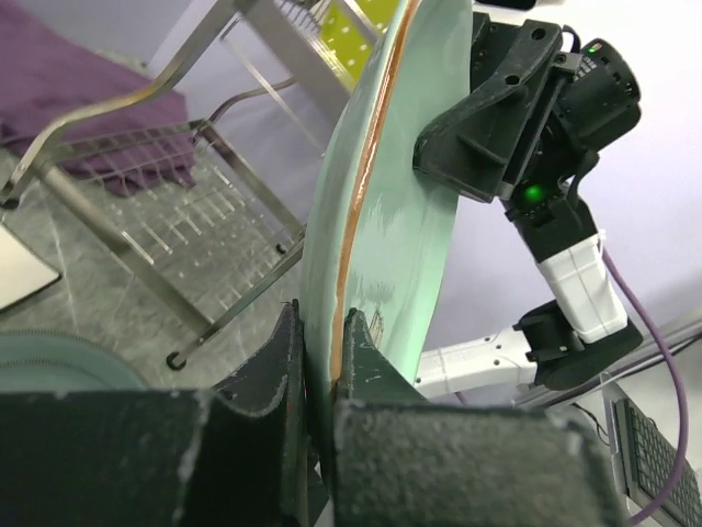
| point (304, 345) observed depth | 0.11 meters |
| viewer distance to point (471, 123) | 0.22 meters |
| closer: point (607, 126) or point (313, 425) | point (313, 425) |
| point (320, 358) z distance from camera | 0.11 meters |
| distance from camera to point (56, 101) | 0.57 meters |
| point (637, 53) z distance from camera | 0.64 meters |
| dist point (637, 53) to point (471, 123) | 0.61 meters |
